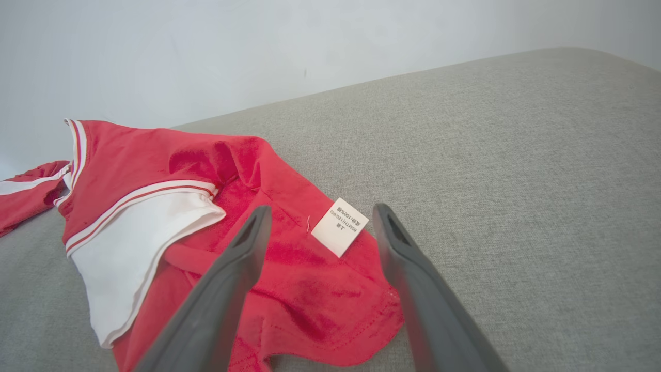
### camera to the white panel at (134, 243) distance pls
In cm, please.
approx. 20.0 cm

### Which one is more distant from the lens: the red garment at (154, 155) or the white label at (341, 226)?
the red garment

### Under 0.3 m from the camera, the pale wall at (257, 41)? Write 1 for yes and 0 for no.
0

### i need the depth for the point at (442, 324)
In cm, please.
approx. 6.2 cm

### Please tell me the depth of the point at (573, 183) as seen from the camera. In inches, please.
approx. 6.8 in

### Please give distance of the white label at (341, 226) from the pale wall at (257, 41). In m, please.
approx. 0.546 m

